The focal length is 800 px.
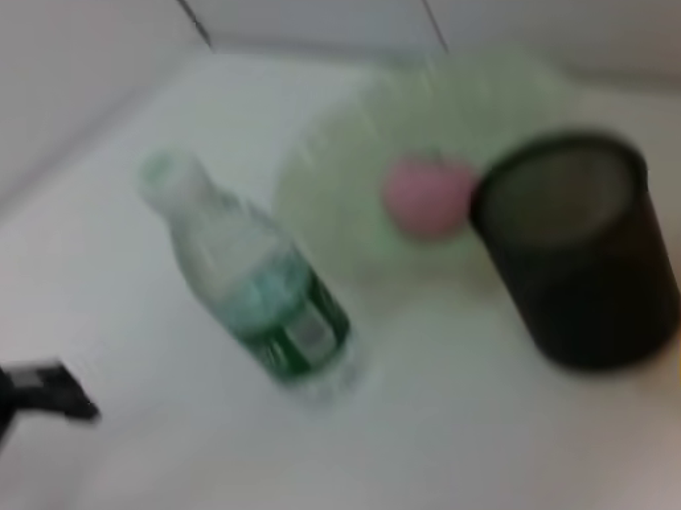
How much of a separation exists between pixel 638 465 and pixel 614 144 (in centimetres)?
14.5

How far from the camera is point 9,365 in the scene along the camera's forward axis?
2.054 feet

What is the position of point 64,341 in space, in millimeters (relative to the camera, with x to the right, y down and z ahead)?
(-207, 65, 617)

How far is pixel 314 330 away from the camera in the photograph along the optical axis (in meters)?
0.432

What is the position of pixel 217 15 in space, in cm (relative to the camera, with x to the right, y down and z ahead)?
(-14.0, -27.4, 91.7)

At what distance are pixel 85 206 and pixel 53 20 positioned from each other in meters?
0.257

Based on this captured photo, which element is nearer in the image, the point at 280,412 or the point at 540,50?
the point at 280,412

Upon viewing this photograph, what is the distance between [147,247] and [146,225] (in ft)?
0.099

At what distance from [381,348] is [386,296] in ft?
0.129

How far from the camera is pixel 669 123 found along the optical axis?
19.41 inches

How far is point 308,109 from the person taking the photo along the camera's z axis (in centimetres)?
69.7

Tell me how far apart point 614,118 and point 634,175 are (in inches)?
7.13

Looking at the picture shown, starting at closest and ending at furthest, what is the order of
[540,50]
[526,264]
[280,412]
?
1. [526,264]
2. [280,412]
3. [540,50]

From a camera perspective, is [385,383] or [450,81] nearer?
[385,383]

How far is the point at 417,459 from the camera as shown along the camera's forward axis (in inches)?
15.99

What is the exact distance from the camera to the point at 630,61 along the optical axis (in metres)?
0.543

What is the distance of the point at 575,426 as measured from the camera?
14.94 inches

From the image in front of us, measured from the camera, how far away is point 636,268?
0.366 metres

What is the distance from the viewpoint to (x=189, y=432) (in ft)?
1.617

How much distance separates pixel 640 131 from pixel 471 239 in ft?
0.421

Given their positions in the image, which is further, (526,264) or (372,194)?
(372,194)

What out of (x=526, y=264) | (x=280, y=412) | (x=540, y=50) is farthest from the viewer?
(x=540, y=50)

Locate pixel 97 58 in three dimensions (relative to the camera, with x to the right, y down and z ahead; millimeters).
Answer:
(-274, -222, 919)
